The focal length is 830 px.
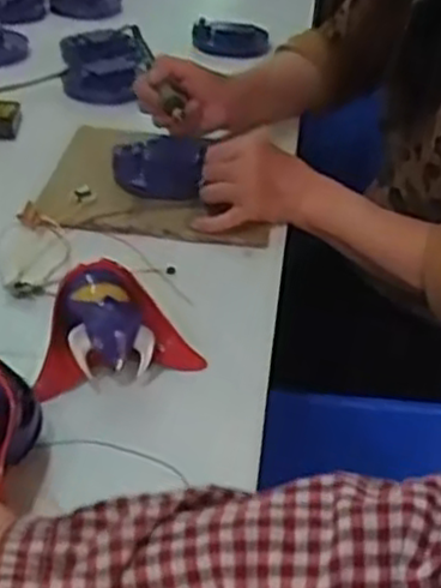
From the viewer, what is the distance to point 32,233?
30.36 inches

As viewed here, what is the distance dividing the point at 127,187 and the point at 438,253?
0.310m

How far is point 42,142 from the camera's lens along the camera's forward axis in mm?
971

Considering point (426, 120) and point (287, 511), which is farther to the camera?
point (426, 120)

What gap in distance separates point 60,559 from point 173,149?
550 mm

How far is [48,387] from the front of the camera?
2.017ft

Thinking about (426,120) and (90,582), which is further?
(426,120)

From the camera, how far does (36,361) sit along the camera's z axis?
64.6 centimetres

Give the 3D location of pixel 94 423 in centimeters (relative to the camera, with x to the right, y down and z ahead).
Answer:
(-9.5, 9.8, 62.6)

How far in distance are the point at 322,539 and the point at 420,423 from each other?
0.484 meters

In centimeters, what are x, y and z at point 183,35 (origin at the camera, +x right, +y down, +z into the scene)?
(-5.6, -41.2, 140.9)

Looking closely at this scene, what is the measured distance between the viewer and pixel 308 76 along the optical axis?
1.026 meters

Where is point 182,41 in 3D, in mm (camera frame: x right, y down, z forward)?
(-58, -402, 1407)

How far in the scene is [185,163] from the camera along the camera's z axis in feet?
2.752

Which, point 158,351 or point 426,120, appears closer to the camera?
point 158,351

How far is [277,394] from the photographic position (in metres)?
0.804

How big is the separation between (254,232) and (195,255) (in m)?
0.062

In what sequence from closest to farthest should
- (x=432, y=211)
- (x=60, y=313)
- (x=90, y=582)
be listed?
(x=90, y=582)
(x=60, y=313)
(x=432, y=211)

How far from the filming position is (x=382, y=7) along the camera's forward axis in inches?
35.82

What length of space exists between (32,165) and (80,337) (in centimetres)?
40.8

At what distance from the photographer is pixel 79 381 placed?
1.999ft

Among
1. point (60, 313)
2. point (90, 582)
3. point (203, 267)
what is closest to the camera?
point (90, 582)

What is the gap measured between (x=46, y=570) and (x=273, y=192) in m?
0.504
